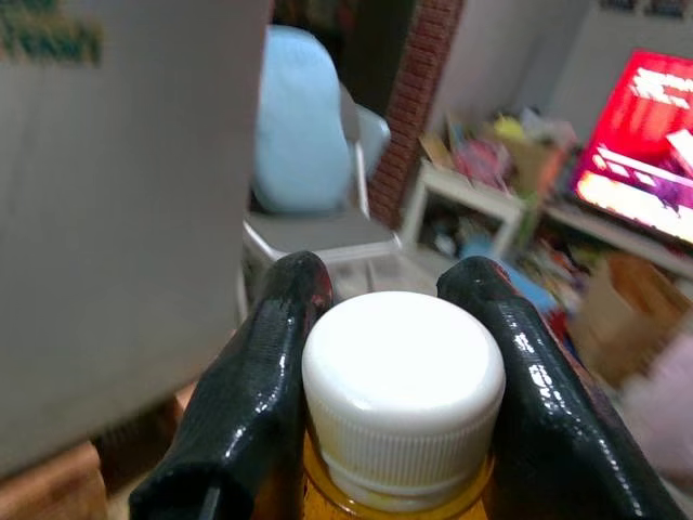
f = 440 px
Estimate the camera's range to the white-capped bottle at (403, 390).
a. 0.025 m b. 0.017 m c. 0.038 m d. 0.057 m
d.
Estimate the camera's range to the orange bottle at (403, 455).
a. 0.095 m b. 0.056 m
b.
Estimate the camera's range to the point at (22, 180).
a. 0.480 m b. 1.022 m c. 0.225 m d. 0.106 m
a.
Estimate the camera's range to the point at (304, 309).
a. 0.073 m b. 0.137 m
a.
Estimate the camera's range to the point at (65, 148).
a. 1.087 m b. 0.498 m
b.
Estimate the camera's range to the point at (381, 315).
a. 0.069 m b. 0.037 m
a.
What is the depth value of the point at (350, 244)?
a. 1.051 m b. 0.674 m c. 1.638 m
a.
